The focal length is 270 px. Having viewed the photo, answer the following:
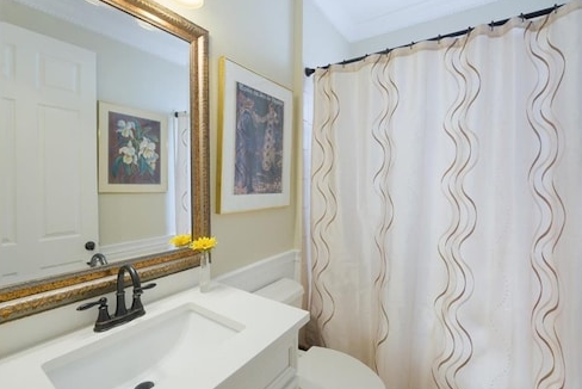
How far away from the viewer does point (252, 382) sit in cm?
70

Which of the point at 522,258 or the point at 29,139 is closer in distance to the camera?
the point at 29,139

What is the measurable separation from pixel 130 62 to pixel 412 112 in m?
1.24

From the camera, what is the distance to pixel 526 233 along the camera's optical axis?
3.68 ft

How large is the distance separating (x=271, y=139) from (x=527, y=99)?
3.79ft

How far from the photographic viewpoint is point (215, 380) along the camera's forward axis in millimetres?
591

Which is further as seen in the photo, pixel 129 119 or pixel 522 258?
pixel 522 258

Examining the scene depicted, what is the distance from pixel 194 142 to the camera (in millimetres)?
1099

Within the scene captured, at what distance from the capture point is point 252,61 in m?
1.34

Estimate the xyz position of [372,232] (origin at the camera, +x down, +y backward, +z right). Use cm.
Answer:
(20, -149, 45)

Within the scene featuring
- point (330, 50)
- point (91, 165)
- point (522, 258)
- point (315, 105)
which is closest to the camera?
point (91, 165)

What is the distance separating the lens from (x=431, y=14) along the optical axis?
1.84 metres

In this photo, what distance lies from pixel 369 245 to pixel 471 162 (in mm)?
642

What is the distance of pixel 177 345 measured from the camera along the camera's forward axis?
0.90m

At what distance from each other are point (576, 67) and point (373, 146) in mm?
814

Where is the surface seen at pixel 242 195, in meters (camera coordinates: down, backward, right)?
(0.00, -1.30, -0.23)

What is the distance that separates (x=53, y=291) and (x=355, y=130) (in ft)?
4.63

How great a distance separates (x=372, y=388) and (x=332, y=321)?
49 centimetres

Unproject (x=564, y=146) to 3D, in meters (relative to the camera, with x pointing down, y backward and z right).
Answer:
(-0.19, -1.03, 1.06)

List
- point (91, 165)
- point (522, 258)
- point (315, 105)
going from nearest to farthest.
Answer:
point (91, 165) → point (522, 258) → point (315, 105)

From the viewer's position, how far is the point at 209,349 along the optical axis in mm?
829

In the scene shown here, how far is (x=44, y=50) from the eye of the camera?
732mm

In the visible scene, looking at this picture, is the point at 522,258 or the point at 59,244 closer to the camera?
the point at 59,244
